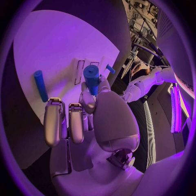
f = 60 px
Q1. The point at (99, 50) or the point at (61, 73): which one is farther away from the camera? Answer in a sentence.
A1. I think the point at (99, 50).

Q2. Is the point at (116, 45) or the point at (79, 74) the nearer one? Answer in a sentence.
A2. That would be the point at (79, 74).

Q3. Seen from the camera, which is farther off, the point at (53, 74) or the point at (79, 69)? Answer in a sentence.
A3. The farther one is the point at (79, 69).

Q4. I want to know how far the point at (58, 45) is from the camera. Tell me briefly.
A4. About 6.1cm from the camera.

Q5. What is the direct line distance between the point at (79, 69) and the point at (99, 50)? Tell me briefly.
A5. roughly 8.3cm

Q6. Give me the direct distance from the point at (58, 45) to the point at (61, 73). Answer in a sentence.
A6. It's about 4.6cm.

